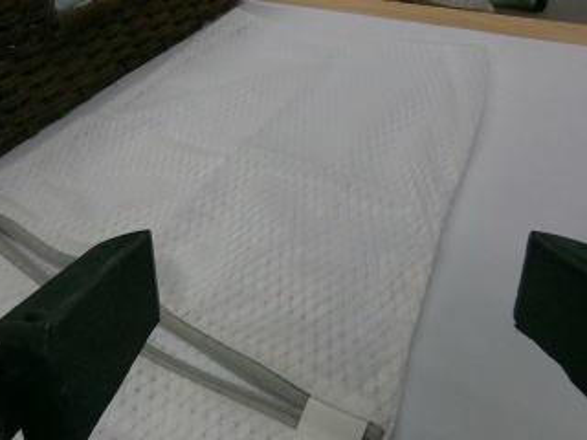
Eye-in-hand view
### Along the viewing direction, how far away is the zipper at (188, 362), in mm?
172

### What's the camera's distance to the surface at (545, 248), in mm?
83

### Which one is more in the foreground, the surface at (10, 220) or the surface at (565, 358)?
surface at (565, 358)

### The surface at (191, 169) vs the surface at (386, 329): how much deeper into the scene is the first, in mm?
85

### What's the distance from my viewpoint to the bag at (279, 202), in mm?
232

### From the camera's point of view, is the surface at (415, 35) or the surface at (171, 389) farther away?
surface at (415, 35)

